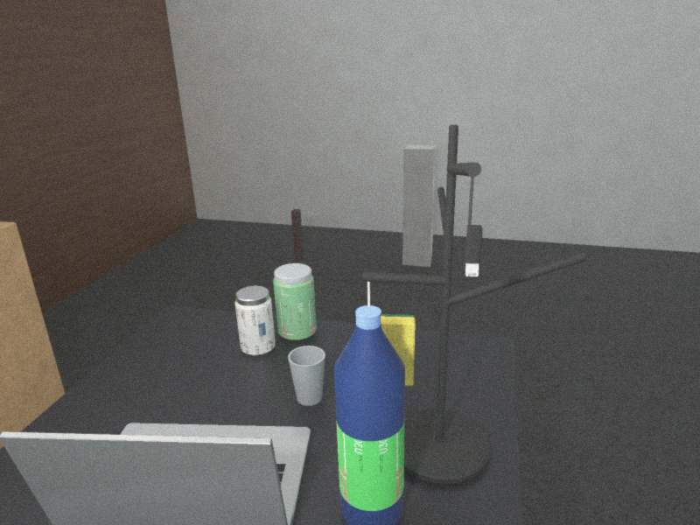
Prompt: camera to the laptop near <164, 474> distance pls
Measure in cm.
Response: roughly 64.1 cm

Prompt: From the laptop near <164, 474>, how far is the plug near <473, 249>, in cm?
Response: roughly 44.6 cm

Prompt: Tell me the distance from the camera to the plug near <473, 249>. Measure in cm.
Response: roughly 52.6 cm

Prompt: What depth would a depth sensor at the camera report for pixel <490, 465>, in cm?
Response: roughly 82.7 cm

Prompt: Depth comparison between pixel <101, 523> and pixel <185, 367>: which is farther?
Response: pixel <185, 367>

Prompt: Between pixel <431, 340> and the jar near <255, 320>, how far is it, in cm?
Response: roughly 37.7 cm

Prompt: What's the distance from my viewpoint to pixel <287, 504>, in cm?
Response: roughly 75.4 cm

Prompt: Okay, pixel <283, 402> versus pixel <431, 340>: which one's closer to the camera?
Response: pixel <283, 402>

